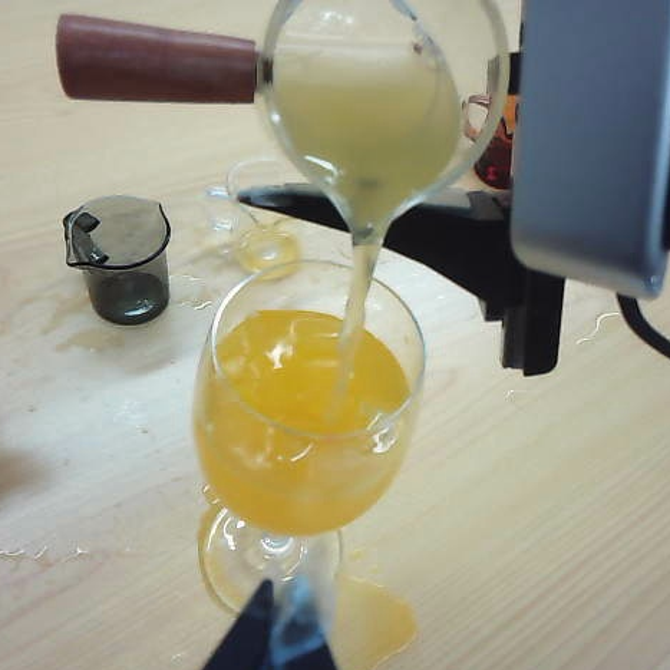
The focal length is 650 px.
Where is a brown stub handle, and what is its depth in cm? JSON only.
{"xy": [109, 60], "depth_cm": 15.0}
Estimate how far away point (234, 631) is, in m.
0.08
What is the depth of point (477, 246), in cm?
17.9
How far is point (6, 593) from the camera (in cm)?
32.4
